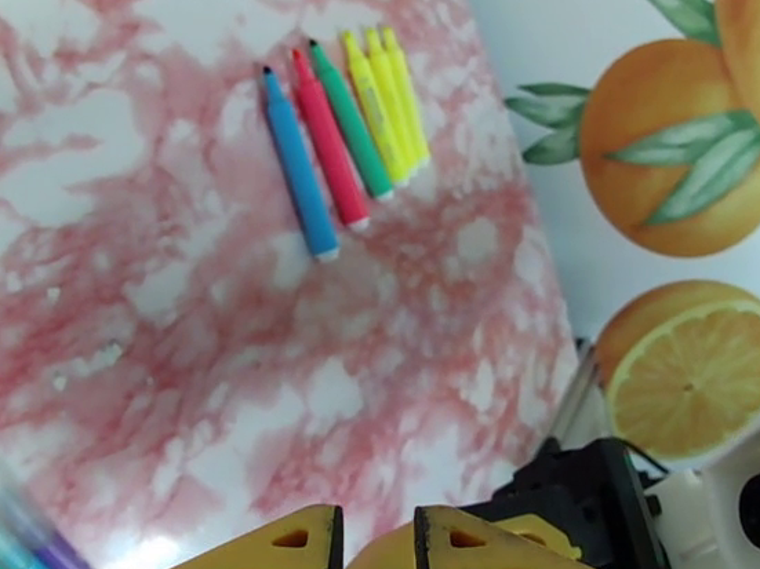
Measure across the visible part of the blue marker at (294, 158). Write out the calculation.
Real size ≈ 12.1 cm
Edge pixels: (264, 68), (328, 259)
Size in pixels = √((328 − 264)² + (259 − 68)²) = 201 px
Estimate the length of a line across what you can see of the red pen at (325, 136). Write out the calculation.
Real size ≈ 12.5 cm
Edge pixels: (294, 49), (360, 229)
Size in pixels = √((360 − 294)² + (229 − 49)²) = 192 px
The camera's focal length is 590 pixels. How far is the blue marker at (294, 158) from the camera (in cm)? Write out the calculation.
Depth = focal length × real size ÷ size in pixels = 590 × 12.1 ÷ 201 = 35.5 cm
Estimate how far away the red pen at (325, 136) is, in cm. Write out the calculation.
Depth = focal length × real size ÷ size in pixels = 590 × 12.5 ÷ 192 = 38.4 cm
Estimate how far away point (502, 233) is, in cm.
57.9
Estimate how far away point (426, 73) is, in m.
0.517
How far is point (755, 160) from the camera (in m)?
0.574
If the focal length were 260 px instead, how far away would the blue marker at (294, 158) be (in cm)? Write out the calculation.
Depth = focal length × real size ÷ size in pixels = 260 × 12.1 ÷ 201 = 15.7 cm
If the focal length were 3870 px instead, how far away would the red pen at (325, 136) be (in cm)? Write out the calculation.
Depth = focal length × real size ÷ size in pixels = 3870 × 12.5 ÷ 192 = 252.0 cm
